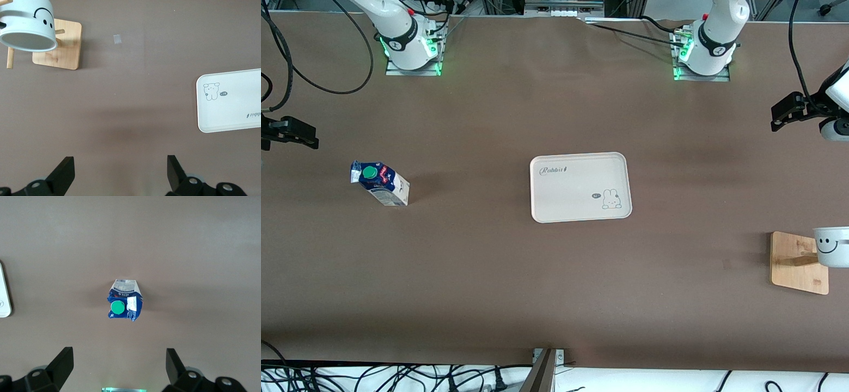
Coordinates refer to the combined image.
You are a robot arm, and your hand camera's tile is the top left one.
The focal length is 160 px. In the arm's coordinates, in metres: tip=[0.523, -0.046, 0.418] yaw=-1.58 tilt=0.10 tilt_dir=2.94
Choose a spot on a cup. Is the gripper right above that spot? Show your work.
Cup: at (28, 24)
Spot straight below the gripper: (131, 95)
Gap right in the picture ≈ -0.165 m
Gap up in the picture ≈ 0.172 m
Picture right, in the arm's axes = (cos(yaw), sin(yaw)) = (cos(-1.58), sin(-1.58)) = (-0.009, -1.000)
Picture up, in the arm's axes = (-sin(yaw), cos(yaw)) = (1.000, -0.009)
Move = gap right × picture right + gap up × picture up = -0.165 × (-0.009, -1.000) + 0.172 × (1.000, -0.009) = (0.173, 0.163) m
Goal = tip + move = (0.523, -0.046) + (0.173, 0.163) = (0.696, 0.117) m
Distance to move = √(0.173² + 0.163²) = 0.238 m
Lined up (within 0.02 m)? 0.238 ≥ 0.02, so no
